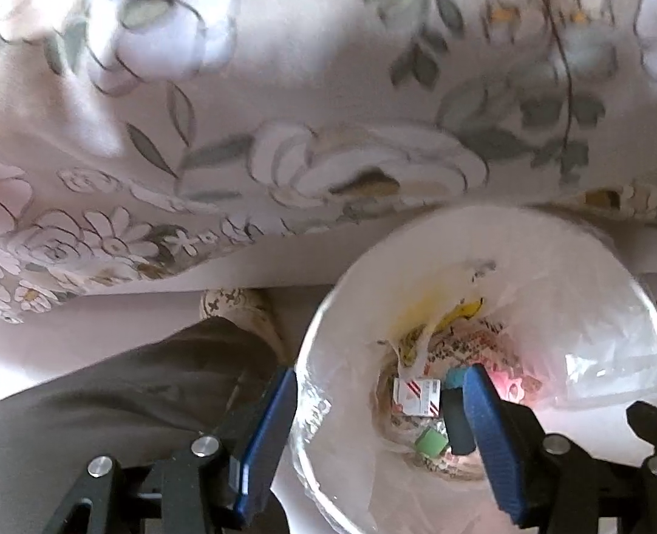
camera distance: the patterned shoe less than pixel x=394, y=430? If something is missing from the image, reply 'skip'.
Answer:
no
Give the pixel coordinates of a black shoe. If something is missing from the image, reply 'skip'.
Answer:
skip
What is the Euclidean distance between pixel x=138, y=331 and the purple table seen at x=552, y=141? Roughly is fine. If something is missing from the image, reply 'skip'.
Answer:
skip
What depth does the camera see the green block at? Roughly is fine. If something is missing from the image, reply 'skip'.
Answer:
41 centimetres
Give me the direct distance from pixel x=149, y=482 to pixel x=421, y=94. Roughly is fine.
Answer:
12 centimetres
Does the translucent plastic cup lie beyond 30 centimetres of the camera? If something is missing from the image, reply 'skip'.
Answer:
skip
distance pixel x=462, y=192 and pixel x=475, y=149
Roughly is fine.
Answer:
3 centimetres
